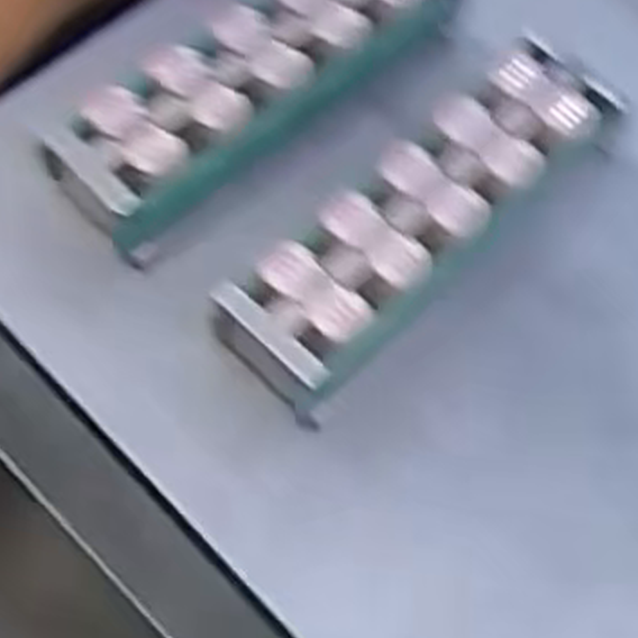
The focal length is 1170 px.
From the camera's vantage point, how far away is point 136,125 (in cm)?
49.1

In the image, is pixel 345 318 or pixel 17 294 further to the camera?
pixel 17 294

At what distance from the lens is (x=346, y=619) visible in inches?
17.29

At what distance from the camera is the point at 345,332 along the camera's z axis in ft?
1.465

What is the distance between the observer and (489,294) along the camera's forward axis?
1.623 ft

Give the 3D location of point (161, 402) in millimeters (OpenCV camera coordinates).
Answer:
(-64, 35, 484)

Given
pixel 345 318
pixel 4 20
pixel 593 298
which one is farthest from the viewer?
pixel 4 20

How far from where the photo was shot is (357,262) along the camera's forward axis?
1.516 feet

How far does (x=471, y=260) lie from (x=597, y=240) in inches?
2.29

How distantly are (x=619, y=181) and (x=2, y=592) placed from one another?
2.482 ft

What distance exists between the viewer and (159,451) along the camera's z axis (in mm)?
476

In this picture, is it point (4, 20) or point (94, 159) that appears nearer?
point (94, 159)

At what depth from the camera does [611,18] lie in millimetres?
568

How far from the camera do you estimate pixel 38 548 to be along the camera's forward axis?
102.3cm

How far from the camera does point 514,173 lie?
0.484 m

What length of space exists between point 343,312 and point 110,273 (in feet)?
0.401

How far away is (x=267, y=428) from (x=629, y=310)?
163mm

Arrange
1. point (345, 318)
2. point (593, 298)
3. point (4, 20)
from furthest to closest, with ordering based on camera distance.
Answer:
1. point (4, 20)
2. point (593, 298)
3. point (345, 318)

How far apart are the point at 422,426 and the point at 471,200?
9.4 cm

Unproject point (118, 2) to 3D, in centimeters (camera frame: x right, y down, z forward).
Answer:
(-9.2, -14.6, 56.4)

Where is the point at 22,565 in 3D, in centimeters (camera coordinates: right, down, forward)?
(-25.9, 21.6, 103.5)

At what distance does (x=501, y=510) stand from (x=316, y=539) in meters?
0.076
